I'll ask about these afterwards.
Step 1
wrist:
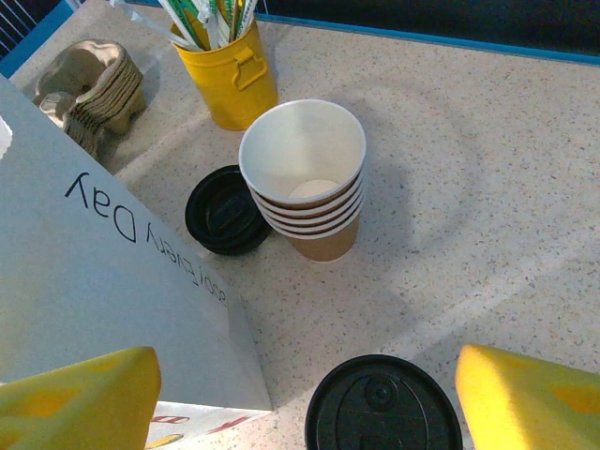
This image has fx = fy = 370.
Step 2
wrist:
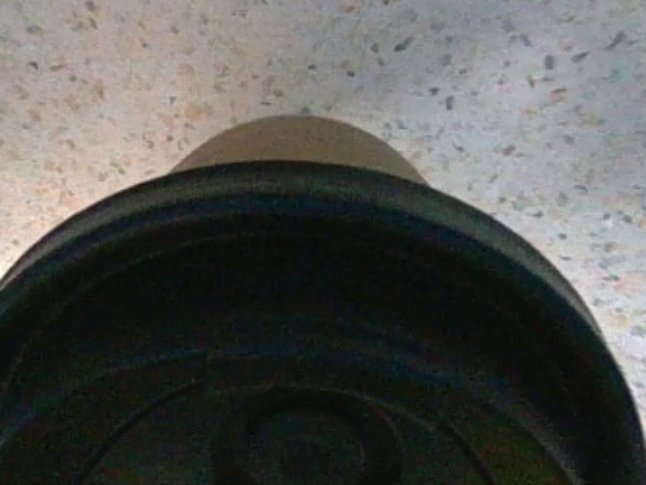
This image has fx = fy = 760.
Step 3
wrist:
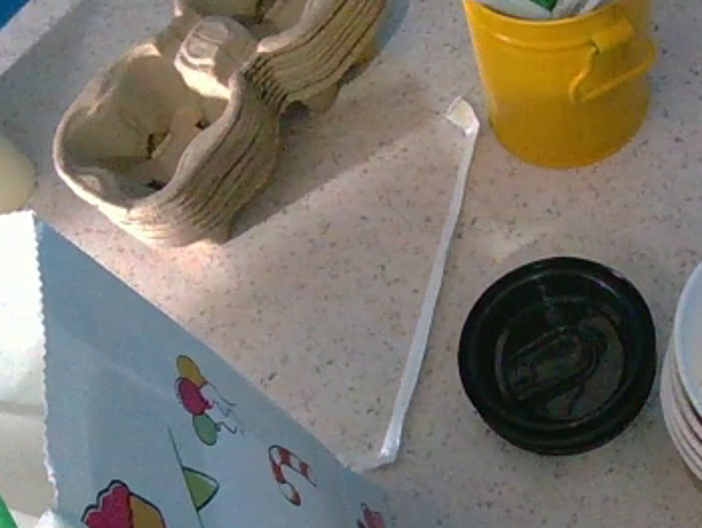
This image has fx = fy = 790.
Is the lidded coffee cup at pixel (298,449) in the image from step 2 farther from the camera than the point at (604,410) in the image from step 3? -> nope
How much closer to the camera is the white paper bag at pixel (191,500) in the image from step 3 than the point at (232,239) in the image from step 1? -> 17.3 cm
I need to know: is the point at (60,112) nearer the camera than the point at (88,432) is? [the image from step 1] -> nope
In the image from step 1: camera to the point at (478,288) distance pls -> roughly 32.4 cm
